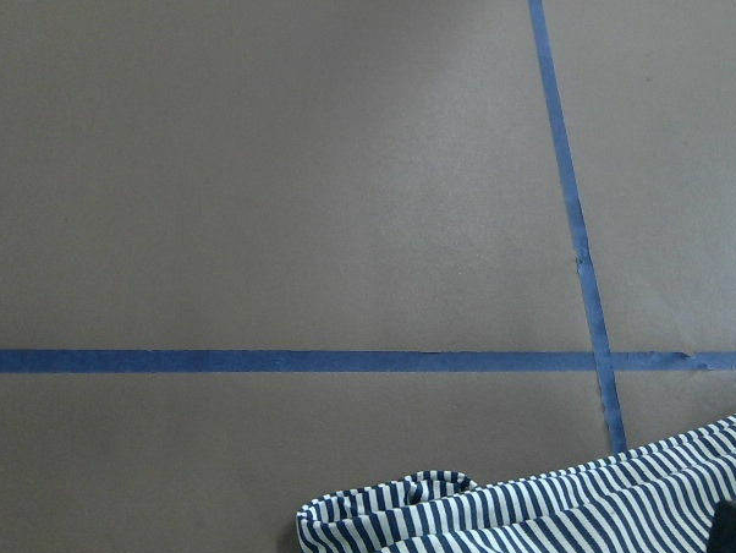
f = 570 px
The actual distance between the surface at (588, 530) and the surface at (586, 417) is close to 5 centimeters.
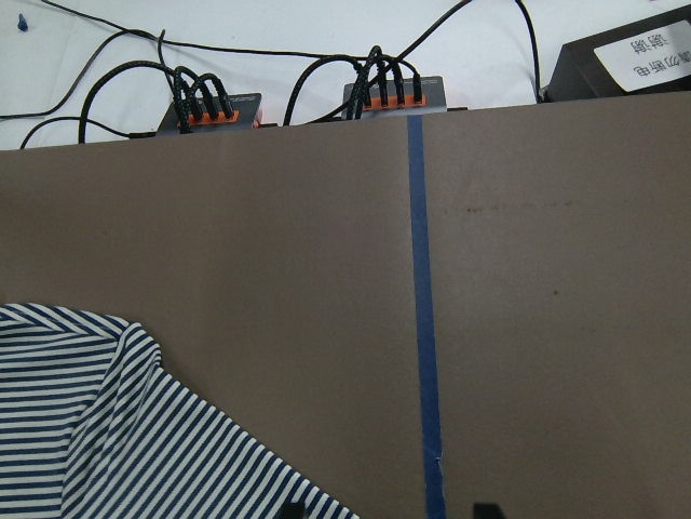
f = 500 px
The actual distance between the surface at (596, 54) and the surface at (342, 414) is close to 34 centimeters.
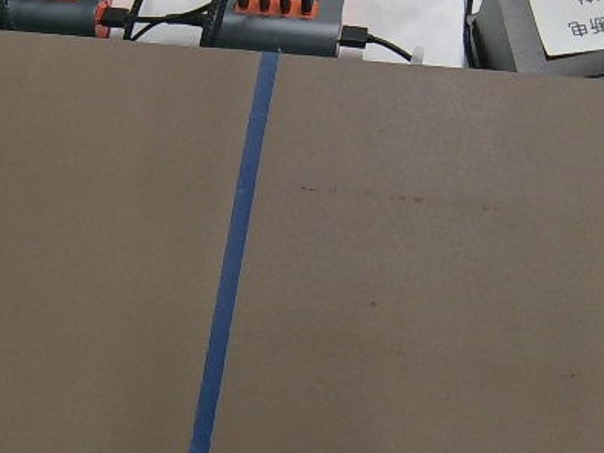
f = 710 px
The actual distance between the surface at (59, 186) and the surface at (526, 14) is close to 30 centimeters.
